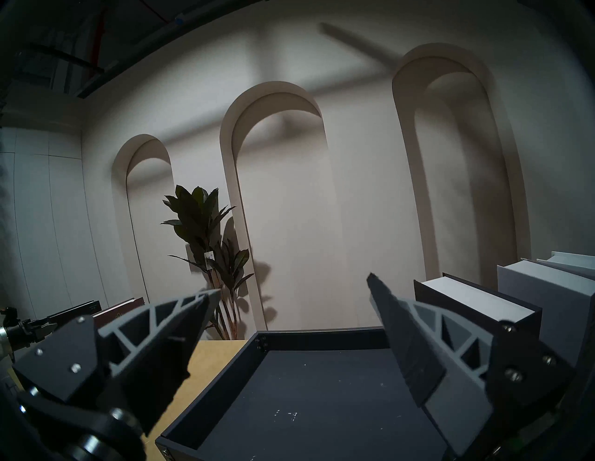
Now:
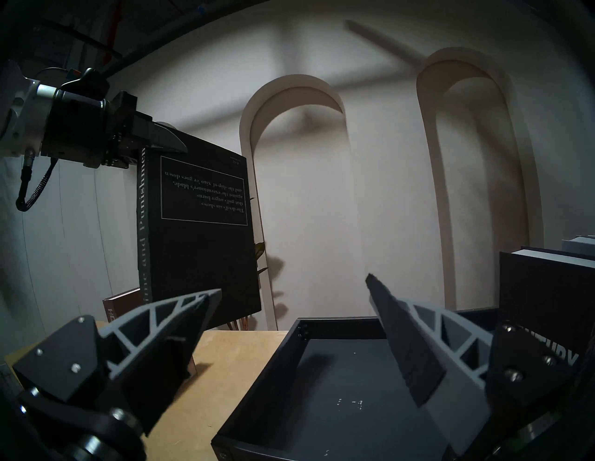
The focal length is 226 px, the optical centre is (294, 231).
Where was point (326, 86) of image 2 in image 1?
[303, 91]
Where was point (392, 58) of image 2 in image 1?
[367, 59]
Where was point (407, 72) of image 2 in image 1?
[383, 73]
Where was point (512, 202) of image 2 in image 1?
[496, 198]
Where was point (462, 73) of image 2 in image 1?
[441, 69]
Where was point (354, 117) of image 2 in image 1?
[331, 121]
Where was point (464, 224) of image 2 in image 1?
[446, 223]
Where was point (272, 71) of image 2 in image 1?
[249, 79]
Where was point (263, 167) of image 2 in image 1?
[246, 175]
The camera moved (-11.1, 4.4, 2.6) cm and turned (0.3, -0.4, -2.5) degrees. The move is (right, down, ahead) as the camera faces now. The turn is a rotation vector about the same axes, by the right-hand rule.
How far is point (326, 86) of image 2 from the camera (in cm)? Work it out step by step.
Match in image 1: (303, 91)
Lens distortion: too large to triangulate
Estimated depth ≈ 155.2 cm
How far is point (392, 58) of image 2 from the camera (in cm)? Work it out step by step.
Match in image 1: (367, 59)
Lens distortion: too large to triangulate
Estimated depth ≈ 137.6 cm
